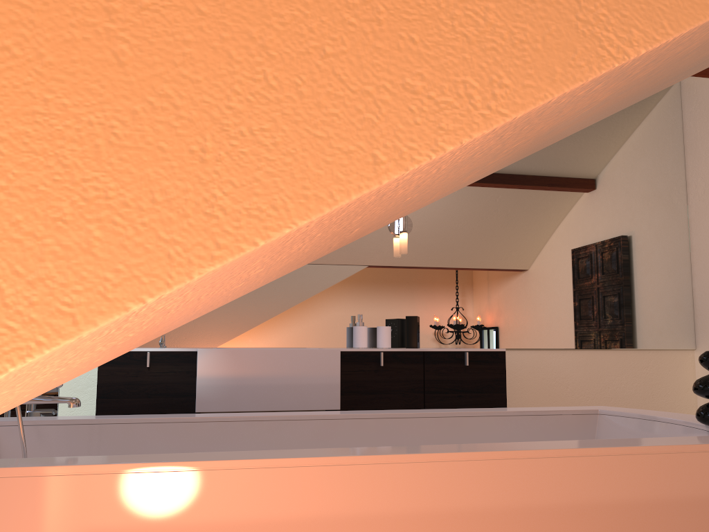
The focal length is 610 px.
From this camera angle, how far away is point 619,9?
377 millimetres

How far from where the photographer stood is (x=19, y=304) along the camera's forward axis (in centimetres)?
29

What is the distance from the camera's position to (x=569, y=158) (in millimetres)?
3571

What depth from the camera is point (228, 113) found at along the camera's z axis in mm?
320

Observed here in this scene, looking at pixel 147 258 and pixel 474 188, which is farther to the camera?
pixel 474 188

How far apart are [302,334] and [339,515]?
1.98 meters

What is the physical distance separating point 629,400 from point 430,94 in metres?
3.57

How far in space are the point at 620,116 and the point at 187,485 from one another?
3.47m

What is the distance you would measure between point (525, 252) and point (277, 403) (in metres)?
1.67

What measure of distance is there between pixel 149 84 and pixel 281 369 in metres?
2.42

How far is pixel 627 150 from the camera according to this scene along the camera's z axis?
3.65 metres

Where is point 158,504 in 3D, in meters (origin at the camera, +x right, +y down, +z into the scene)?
(-0.36, 0.40, 1.13)

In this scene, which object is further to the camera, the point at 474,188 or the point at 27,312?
the point at 474,188

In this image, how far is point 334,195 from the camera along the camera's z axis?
0.32 meters

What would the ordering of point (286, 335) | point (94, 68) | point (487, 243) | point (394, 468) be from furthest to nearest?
point (487, 243) > point (286, 335) > point (394, 468) > point (94, 68)

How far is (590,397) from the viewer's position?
3.45m

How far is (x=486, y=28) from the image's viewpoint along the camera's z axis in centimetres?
36

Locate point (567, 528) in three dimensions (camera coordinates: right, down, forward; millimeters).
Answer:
(446, 498, 1287)

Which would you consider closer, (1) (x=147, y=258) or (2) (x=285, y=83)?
(1) (x=147, y=258)

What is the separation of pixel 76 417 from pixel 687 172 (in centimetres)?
357

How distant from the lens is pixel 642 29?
379 millimetres

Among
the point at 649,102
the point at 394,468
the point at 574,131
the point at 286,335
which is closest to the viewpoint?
the point at 574,131

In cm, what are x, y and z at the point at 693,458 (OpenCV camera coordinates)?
(74, 37, 135)
